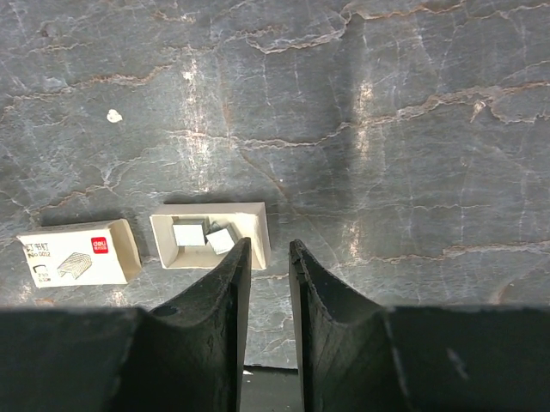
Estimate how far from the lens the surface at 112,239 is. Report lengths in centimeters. Its depth is about 16.4 cm.
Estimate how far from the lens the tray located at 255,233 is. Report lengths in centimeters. Its depth is about 15.8 cm.
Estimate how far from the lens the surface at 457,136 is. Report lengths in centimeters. Its depth is about 14.1 cm.
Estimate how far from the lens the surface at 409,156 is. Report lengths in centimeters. Its depth is about 14.6 cm.
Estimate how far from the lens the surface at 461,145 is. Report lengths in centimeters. Its depth is about 14.2 cm.
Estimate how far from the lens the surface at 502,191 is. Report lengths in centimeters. Its depth is about 14.7 cm.
